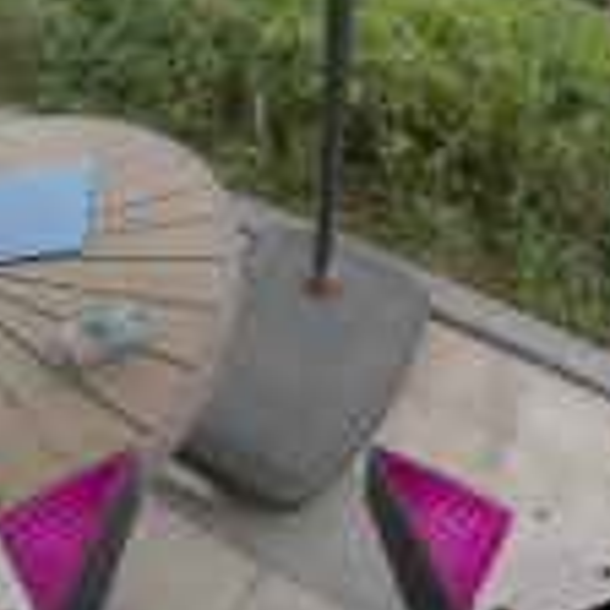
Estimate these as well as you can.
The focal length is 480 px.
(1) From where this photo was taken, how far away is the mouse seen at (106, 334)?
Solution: About 39.7 centimetres.
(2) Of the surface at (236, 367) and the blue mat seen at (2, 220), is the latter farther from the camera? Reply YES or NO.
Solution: NO.
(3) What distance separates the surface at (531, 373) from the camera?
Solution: About 144.9 centimetres.
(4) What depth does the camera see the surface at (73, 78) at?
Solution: About 216.6 centimetres.
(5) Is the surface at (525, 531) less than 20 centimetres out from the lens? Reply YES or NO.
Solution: YES.
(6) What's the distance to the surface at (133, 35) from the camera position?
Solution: About 197.2 centimetres.
